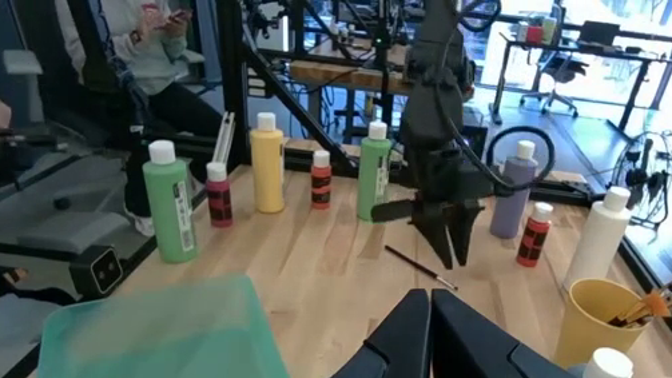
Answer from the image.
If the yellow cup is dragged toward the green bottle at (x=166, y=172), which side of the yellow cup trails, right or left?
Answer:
Right.
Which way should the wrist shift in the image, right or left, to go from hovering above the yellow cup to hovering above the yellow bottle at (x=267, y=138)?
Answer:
Left.
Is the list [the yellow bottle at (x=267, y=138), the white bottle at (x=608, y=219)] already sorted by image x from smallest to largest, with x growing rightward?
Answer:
Yes.
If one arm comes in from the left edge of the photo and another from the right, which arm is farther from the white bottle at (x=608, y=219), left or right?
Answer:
Left.
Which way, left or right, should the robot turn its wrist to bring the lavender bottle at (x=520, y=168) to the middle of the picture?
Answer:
Right.
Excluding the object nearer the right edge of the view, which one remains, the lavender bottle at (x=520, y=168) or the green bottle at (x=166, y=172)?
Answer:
The green bottle.
